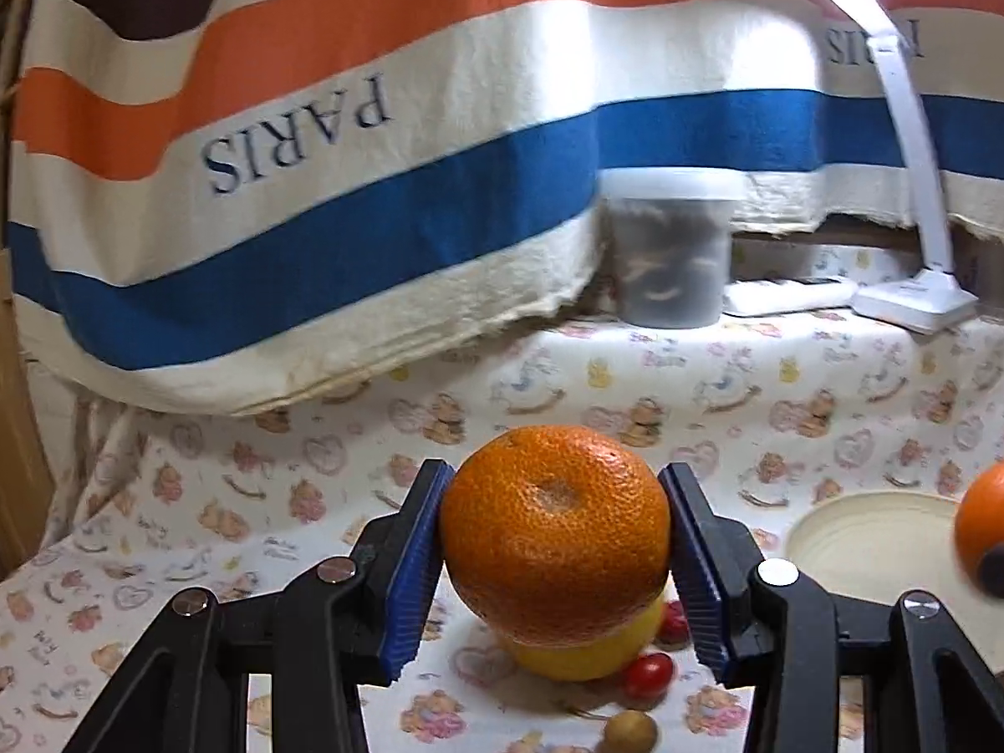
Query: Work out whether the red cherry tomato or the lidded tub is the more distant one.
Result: the lidded tub
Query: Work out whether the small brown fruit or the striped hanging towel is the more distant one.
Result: the striped hanging towel
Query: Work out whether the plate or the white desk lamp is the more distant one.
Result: the white desk lamp
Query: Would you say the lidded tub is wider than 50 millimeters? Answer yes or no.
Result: yes
